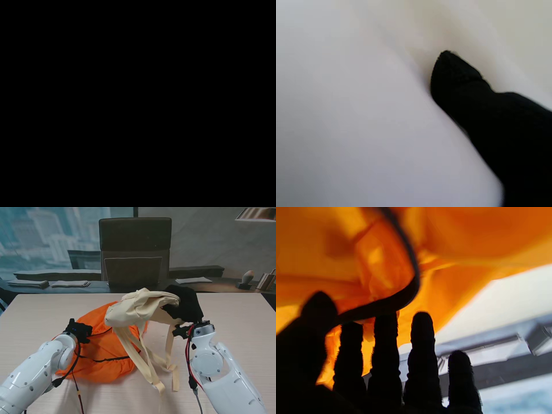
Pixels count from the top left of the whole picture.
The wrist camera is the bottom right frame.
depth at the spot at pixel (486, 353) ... 456 mm.
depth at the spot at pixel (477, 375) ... 454 mm.
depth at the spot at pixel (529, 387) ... 436 mm.
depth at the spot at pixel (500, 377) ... 450 mm.
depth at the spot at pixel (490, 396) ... 433 mm.
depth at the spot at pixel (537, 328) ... 440 mm.
